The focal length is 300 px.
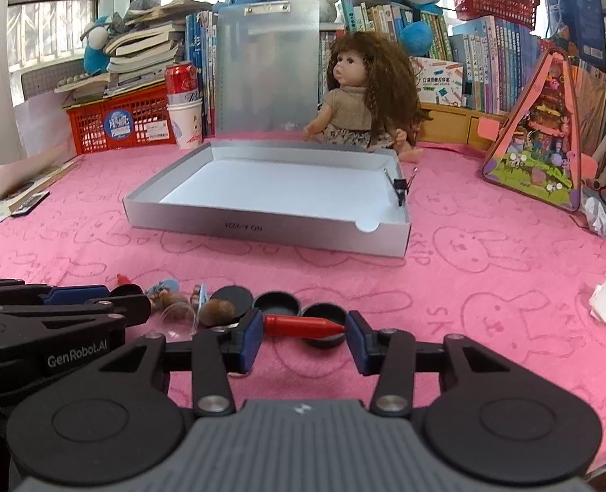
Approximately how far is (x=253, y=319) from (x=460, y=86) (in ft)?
2.034

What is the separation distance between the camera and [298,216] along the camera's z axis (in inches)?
10.09

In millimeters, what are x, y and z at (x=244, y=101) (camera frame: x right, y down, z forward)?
(-125, -307, 590)

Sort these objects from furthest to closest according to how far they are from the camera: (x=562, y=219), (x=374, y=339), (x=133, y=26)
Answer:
(x=133, y=26), (x=562, y=219), (x=374, y=339)

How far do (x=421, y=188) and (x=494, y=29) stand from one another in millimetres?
452

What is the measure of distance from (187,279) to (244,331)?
15.4 centimetres

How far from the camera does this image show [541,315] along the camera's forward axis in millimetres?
193

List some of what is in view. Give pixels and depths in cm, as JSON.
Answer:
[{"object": "brown nut", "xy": [218, 311], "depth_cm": 18.5}, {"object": "red crayon", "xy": [303, 325], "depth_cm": 14.6}]

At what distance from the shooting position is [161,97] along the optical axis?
570 millimetres

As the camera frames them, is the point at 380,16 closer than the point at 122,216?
No

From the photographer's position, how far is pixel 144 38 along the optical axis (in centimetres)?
49.1

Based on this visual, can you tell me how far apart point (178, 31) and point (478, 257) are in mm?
692

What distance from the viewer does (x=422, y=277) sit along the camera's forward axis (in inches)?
9.50

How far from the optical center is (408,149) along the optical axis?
19.01 inches

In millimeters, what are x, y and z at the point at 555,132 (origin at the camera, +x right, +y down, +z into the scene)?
(386, -173, 321)

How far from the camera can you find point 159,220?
296mm

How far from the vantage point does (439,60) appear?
0.483 m
